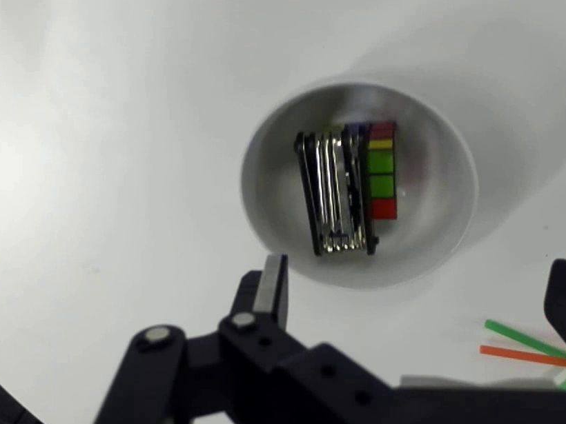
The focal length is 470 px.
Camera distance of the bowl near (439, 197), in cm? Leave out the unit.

35.1

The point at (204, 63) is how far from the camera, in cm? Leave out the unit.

36.6

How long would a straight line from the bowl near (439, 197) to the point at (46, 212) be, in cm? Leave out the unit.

36.7

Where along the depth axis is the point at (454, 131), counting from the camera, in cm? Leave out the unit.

27.0

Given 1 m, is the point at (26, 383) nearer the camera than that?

yep

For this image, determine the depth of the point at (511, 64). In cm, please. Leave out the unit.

31.9

